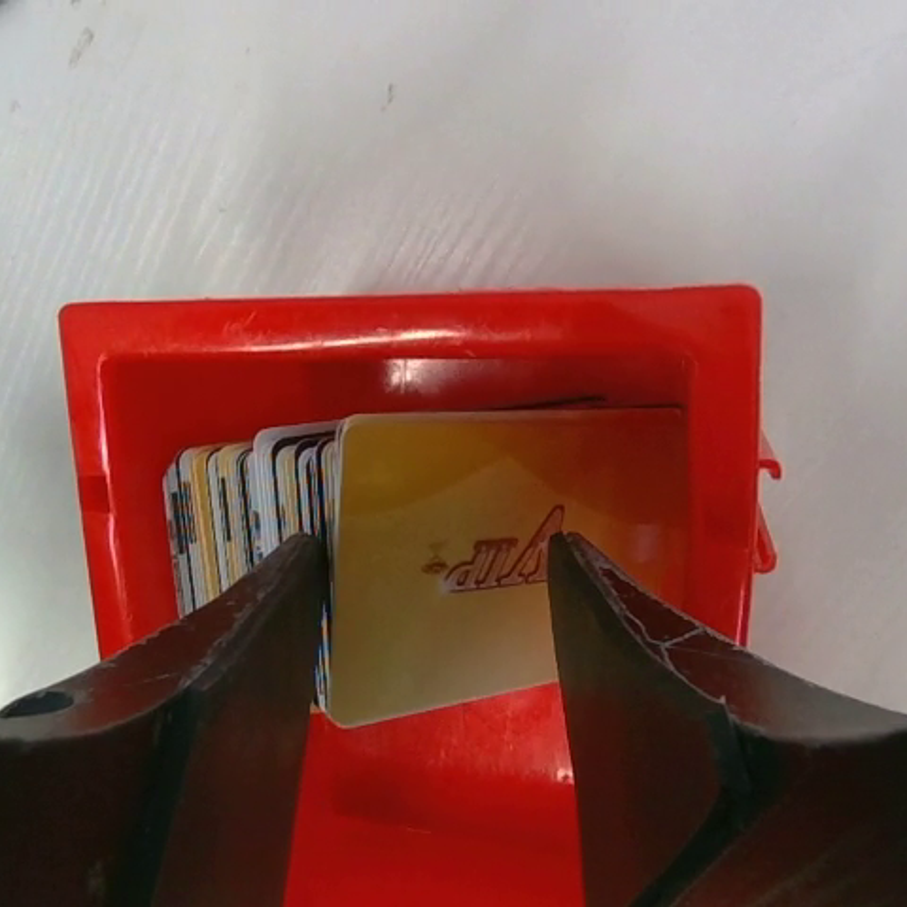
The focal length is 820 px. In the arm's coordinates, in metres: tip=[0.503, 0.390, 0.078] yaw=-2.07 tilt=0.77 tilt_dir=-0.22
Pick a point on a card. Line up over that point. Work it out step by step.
Card: pixel (465, 482)
Going straight down, the gripper lands at: (433, 548)
Offset right in the image: about 0.008 m
Offset up in the image: about 0.013 m
Image right, in the arm's axes = (cos(yaw), sin(yaw)) = (cos(-2.07), sin(-2.07)) = (-0.479, -0.878)
Image up, in the arm's axes = (-sin(yaw), cos(yaw)) = (0.878, -0.479)
Move = offset right * image right + offset up * image up = 0.008 * (-0.479, -0.878) + 0.013 * (0.878, -0.479) = (0.008, -0.013) m
Target = tip + move = (0.503, 0.390) + (0.008, -0.013) = (0.511, 0.377) m
Distance to move = sqrt(0.008^2 + (-0.013)^2) = 0.015 m
Lined up before the move (within 0.02 m)? 0.015 < 0.02, so yes
